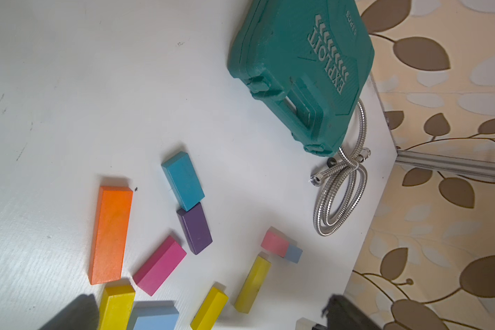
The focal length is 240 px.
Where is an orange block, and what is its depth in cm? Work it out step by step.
Position in the image: (115, 198)
Edge pixels: (104, 282), (116, 187)
Apparent size = √((116 − 104)² + (282 − 187)²) = 96 px
Real size ≈ 9.2 cm
Depth = focal length × real size ÷ apparent size = 240 × 9.2 ÷ 96 = 23.0 cm
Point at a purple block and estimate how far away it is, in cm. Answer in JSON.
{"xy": [192, 219], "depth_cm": 28.9}
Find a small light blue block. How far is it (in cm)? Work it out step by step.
Position in the image: (178, 169)
Edge pixels: (173, 156), (195, 205)
Apparent size = √((195 − 173)² + (205 − 156)²) = 54 px
Real size ≈ 6.2 cm
Depth = focal length × real size ÷ apparent size = 240 × 6.2 ÷ 54 = 27.6 cm
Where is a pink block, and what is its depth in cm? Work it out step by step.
Position in the image: (164, 260)
Edge pixels: (150, 257), (169, 274)
Apparent size = √((169 − 150)² + (274 − 257)²) = 25 px
Real size ≈ 3.1 cm
Depth = focal length × real size ÷ apparent size = 240 × 3.1 ÷ 25 = 29.8 cm
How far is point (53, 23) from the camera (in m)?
0.179
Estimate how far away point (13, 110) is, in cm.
17.6
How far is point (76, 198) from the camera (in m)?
0.214
